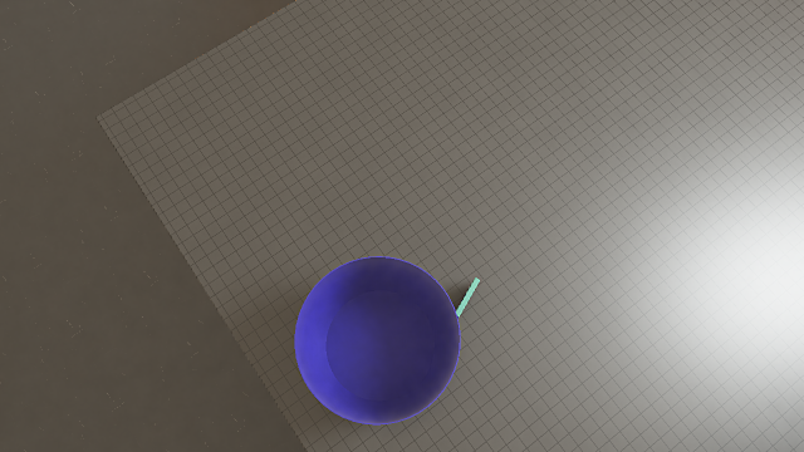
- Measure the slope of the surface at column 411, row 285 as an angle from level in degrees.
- around 70 degrees
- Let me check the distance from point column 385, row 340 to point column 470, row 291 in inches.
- around 5 in
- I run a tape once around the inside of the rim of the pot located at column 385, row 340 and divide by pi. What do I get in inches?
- around 8 in
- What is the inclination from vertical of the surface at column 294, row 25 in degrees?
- around 90 degrees
